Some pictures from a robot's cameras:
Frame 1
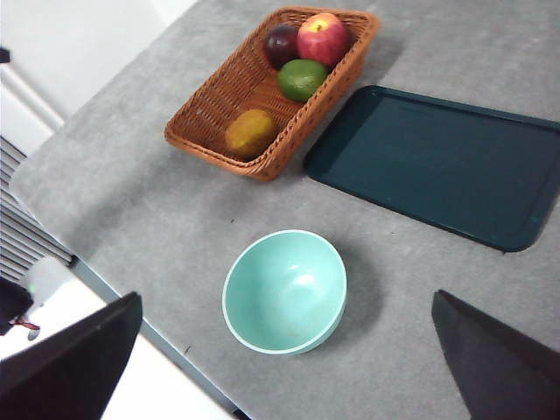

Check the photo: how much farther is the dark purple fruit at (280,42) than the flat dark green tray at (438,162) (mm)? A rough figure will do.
115 millimetres
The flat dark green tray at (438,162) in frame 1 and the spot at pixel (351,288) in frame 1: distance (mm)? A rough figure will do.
172 millimetres
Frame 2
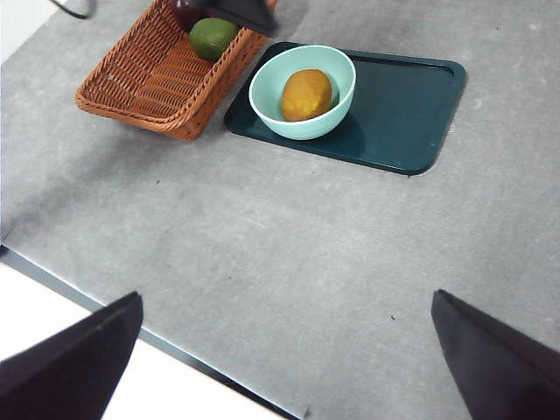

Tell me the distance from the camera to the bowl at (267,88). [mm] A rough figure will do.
472 millimetres
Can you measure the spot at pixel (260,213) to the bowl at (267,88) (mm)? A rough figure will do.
153 millimetres
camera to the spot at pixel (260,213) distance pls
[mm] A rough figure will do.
435 millimetres
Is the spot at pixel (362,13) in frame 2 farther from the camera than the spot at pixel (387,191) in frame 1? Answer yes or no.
yes
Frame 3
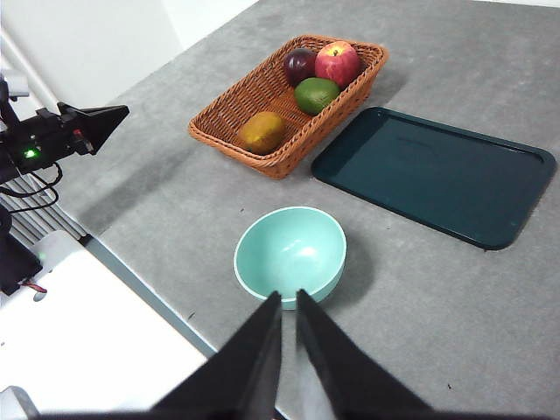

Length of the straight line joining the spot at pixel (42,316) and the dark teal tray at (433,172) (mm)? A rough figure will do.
526 millimetres
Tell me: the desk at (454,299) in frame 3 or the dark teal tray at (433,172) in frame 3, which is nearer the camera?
the desk
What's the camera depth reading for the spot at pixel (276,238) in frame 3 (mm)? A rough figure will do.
446 millimetres
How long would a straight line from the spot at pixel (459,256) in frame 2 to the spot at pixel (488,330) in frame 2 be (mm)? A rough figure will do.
288 millimetres
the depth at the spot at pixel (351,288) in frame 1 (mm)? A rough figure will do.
400 millimetres
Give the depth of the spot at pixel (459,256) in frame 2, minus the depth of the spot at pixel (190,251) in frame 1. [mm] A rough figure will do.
-130 millimetres
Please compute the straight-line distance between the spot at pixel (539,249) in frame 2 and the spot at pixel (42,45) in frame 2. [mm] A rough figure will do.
842 millimetres
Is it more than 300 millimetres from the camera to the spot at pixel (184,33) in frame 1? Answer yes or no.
yes
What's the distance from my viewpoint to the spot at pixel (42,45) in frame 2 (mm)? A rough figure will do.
728 millimetres
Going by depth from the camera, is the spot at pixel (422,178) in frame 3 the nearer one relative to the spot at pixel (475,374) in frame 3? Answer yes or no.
no
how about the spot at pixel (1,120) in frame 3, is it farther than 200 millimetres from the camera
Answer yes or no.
yes
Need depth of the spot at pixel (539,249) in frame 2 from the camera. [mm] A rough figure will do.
347 millimetres
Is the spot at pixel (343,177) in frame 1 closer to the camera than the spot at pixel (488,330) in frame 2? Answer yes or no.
no
